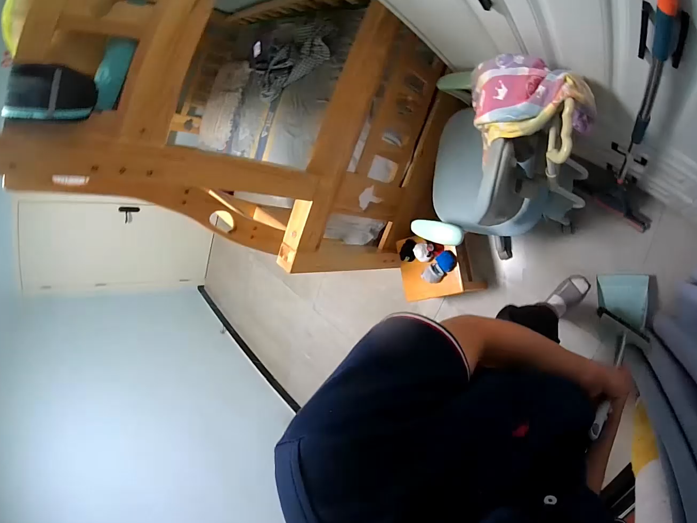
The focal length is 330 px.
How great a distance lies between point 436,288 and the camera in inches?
50.21

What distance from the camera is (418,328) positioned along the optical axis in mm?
342

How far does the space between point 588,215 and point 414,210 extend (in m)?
0.76

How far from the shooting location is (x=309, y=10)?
1.51 meters

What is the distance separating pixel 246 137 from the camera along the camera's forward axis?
6.600ft

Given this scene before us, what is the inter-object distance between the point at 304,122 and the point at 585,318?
1.66m

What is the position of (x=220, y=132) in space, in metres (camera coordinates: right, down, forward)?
(-0.944, -0.963, 2.179)

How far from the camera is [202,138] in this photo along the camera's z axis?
7.738ft

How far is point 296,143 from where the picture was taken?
5.402 feet

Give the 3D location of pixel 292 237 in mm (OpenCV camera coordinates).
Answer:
(-171, -74, 1004)

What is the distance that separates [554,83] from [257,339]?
2.49 m

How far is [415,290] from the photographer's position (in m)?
1.35

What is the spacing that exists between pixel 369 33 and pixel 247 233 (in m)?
0.73

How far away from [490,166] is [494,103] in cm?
13.2

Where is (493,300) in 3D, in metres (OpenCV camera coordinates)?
(0.666, 0.174, 1.399)

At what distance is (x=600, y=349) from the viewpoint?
3.563 feet

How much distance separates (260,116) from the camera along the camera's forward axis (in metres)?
1.90

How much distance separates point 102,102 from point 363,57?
69.8 centimetres
